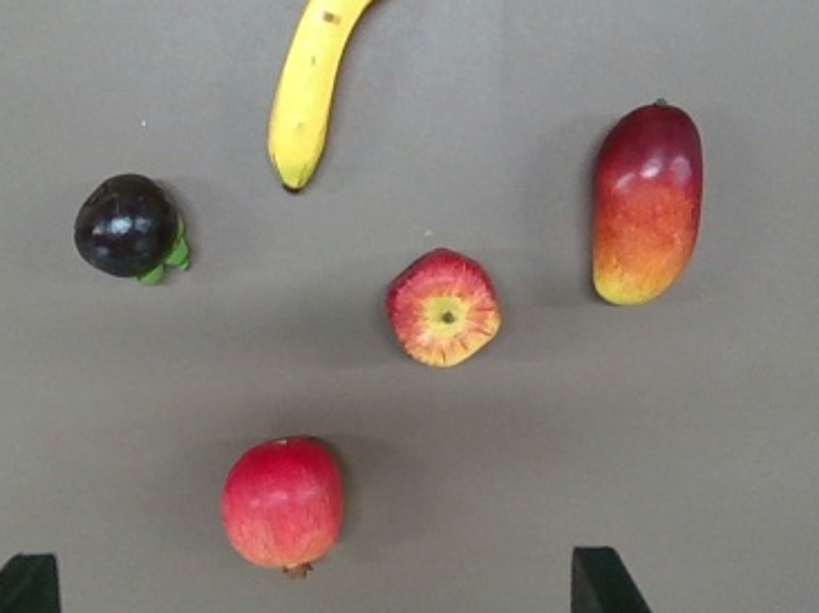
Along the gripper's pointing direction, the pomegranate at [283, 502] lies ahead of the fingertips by 13.5 inches.
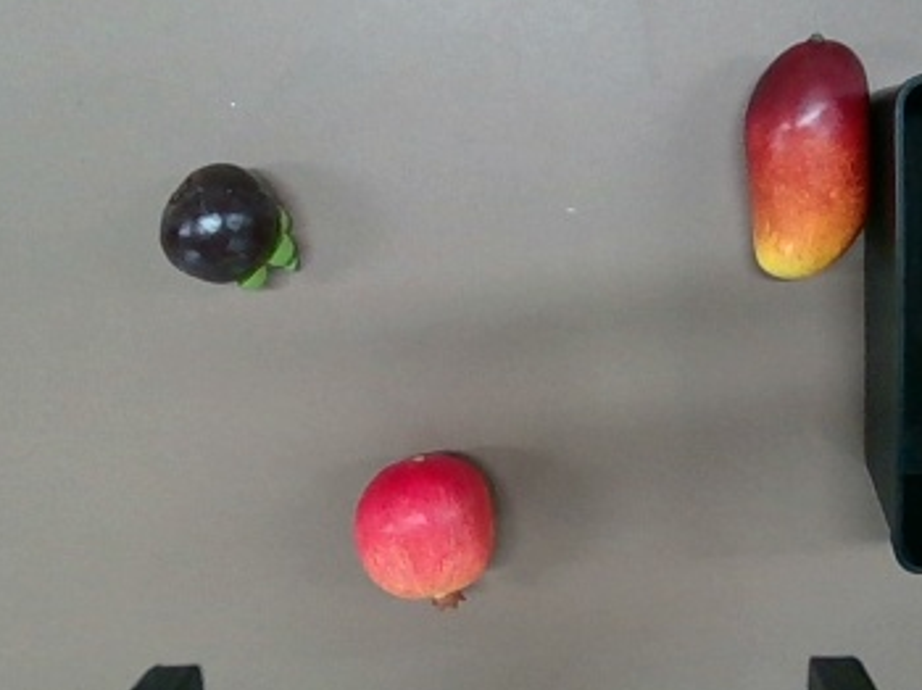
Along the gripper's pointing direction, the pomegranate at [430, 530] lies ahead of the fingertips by 14.4 inches.
